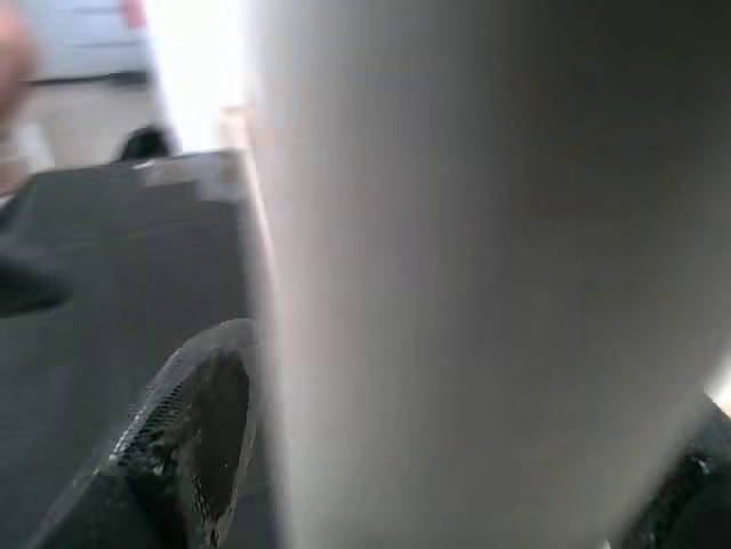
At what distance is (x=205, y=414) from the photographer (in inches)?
2.74

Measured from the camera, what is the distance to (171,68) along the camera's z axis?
32.58 inches

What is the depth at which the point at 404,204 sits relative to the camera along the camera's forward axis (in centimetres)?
4.6

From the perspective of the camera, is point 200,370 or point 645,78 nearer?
point 645,78

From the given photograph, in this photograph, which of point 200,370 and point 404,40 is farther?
point 200,370

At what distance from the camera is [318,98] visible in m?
0.045

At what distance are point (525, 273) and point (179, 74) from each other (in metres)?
0.931

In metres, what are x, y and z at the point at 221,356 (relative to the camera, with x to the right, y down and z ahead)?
(-0.025, 0.014, 0.077)

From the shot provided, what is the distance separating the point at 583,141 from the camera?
0.137 ft

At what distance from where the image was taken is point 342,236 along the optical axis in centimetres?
5.0

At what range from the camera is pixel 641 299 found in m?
0.050

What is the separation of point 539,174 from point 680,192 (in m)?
0.014

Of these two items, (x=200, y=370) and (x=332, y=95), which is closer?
(x=332, y=95)

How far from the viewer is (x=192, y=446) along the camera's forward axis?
0.066 m

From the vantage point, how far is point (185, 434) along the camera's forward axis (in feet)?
0.211

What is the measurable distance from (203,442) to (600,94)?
6.7 centimetres

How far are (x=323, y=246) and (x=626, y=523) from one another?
60mm

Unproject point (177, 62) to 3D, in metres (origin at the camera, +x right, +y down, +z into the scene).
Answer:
(-0.342, -0.371, 0.823)

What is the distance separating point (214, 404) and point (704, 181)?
6.9 cm

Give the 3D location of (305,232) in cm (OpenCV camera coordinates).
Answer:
(-0.7, -0.4, 5.2)
